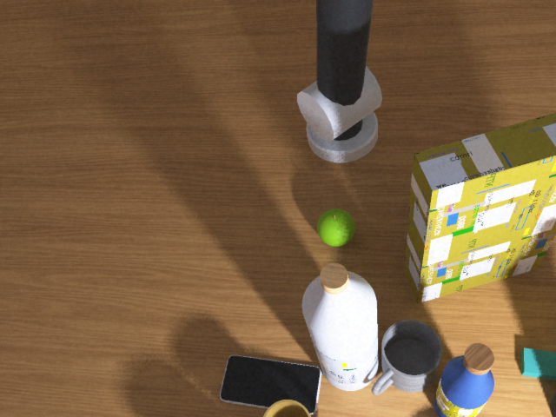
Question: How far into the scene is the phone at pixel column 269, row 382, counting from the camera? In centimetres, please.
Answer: 82.9cm.

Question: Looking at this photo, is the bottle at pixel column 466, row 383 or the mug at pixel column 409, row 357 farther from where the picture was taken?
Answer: The mug.

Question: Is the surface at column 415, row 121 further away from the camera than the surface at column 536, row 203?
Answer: Yes.

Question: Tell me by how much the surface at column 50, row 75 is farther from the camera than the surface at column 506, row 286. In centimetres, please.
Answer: 46.0cm.

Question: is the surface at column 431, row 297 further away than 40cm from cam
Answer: Yes.

